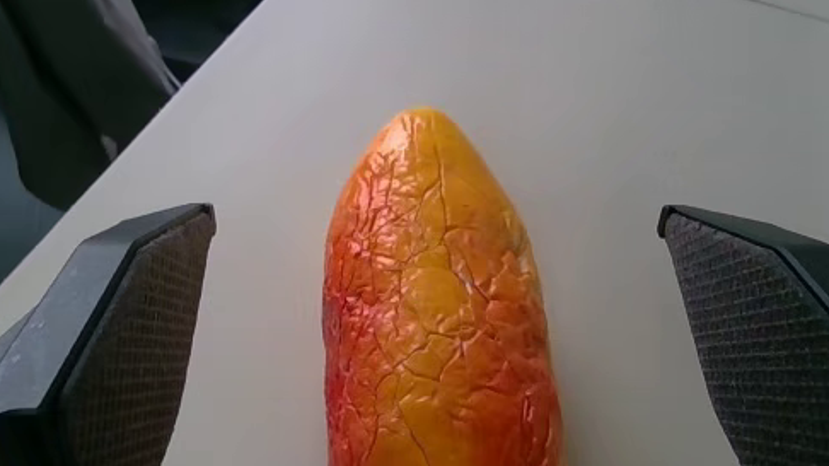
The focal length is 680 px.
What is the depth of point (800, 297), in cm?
7.1
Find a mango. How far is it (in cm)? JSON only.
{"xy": [440, 366], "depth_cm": 11.6}
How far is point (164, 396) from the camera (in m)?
0.080
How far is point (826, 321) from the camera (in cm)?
6.7
